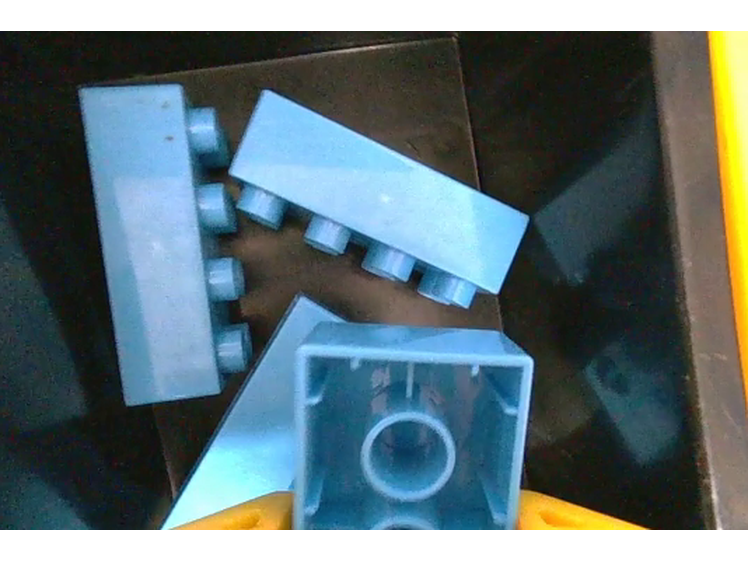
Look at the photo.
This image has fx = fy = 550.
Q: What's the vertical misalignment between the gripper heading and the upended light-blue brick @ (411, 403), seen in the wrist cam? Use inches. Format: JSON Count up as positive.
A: {"up_in": 1.0}
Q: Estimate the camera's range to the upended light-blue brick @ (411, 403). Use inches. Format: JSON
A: {"result_in": 3.2}
